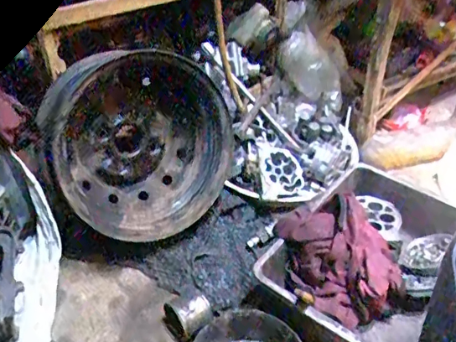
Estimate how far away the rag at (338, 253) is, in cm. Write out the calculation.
Edge pixels: (297, 208), (357, 328)
Actual size ≈ 23.1 cm
Apparent size = sqrt((357 - 297)^2 + (328 - 208)^2) = 134 px
Focal length ≈ 480 px
Depth = focal length * actual size / apparent size = 480 * 23.1 / 134 = 82.7 cm
